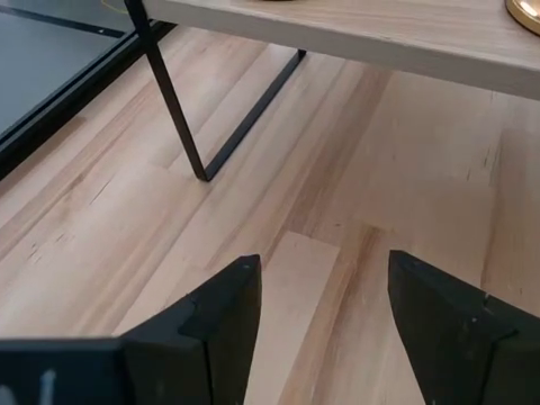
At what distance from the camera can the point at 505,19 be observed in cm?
14.3

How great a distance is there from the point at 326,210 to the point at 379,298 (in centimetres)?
7.6

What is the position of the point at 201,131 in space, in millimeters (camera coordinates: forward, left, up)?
(337, 61, 65)

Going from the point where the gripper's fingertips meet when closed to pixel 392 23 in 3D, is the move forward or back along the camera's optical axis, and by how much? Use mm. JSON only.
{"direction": "forward", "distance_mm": 40}

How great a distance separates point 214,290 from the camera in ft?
0.26

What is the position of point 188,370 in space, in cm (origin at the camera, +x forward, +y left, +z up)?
(5.2, 1.1, -2.4)

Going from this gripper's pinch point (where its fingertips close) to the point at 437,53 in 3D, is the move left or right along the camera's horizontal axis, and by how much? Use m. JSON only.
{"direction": "right", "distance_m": 0.047}

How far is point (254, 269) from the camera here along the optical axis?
3.63 inches

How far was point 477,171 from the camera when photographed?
0.914 feet

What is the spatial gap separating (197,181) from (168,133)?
0.227ft

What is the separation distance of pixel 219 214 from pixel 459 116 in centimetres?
22.8

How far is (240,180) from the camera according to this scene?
0.30m

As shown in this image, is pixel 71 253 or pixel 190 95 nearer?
pixel 71 253

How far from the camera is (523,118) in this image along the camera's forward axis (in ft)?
1.01

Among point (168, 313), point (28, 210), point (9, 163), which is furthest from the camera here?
point (9, 163)

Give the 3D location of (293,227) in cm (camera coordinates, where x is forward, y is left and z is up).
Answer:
(26.7, -1.7, -1.9)

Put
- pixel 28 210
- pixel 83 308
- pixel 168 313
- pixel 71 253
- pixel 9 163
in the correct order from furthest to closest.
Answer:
1. pixel 9 163
2. pixel 28 210
3. pixel 71 253
4. pixel 83 308
5. pixel 168 313

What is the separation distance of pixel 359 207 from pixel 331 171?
0.135ft

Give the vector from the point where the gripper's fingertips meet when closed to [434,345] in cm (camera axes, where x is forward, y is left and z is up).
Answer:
(-3.2, -1.8, -1.1)

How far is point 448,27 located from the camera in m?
0.14

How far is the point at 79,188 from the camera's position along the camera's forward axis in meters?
0.31

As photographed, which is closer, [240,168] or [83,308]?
[83,308]

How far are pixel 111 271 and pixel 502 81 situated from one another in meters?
0.25

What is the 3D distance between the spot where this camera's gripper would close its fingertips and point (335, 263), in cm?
14.2

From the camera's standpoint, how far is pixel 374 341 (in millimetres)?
213

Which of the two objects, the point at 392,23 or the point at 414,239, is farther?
the point at 414,239

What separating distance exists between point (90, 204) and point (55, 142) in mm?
93
